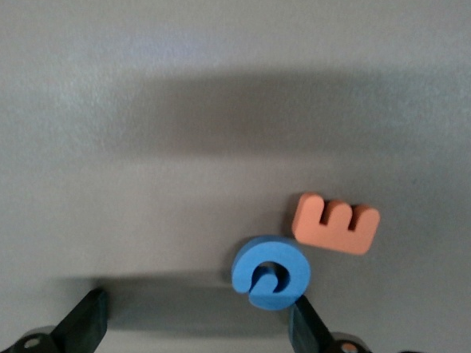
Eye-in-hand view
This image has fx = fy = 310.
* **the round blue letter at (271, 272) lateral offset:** right 0.034 meters
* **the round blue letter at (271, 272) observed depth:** 0.136 meters
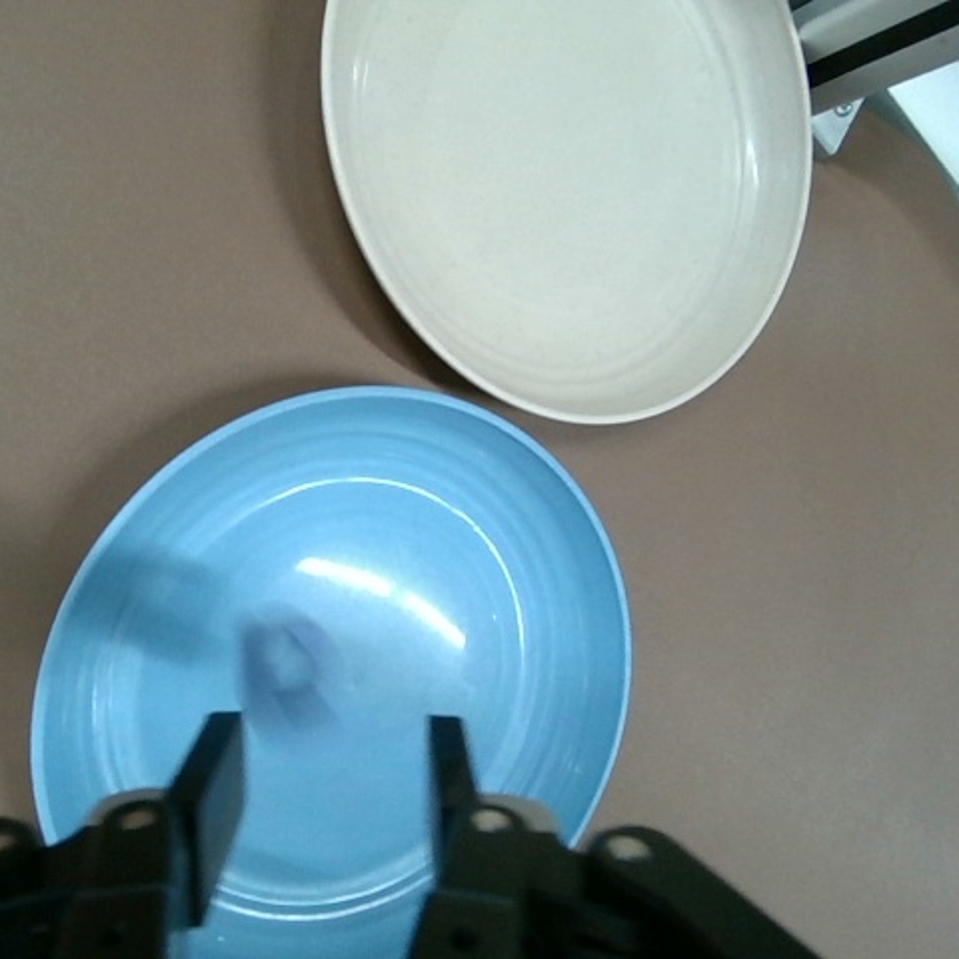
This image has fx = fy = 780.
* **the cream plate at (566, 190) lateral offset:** right 0.076 meters
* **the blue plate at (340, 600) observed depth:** 0.257 meters
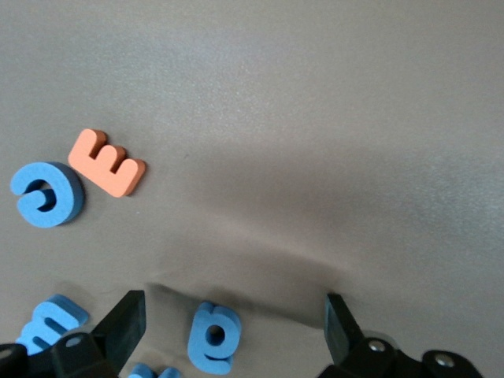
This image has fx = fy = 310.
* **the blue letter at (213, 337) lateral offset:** left 0.011 meters
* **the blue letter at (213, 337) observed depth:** 0.154 meters
